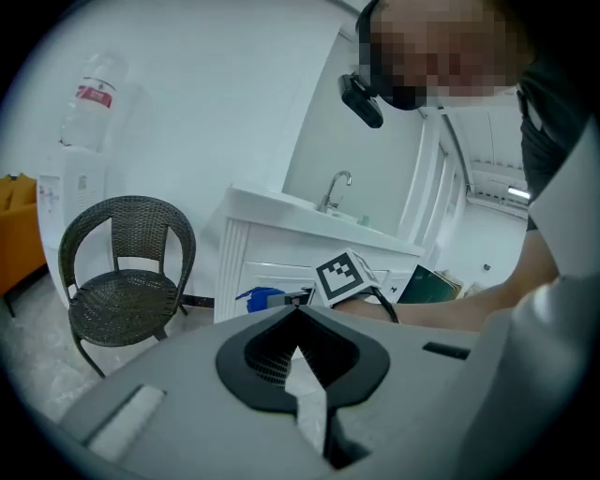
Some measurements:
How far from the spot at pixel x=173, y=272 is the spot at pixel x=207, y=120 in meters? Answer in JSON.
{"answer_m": 0.849}
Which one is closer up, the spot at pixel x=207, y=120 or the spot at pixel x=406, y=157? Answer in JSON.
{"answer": "spot at pixel x=207, y=120"}
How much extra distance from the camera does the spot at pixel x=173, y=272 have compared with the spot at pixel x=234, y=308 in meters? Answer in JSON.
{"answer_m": 0.325}
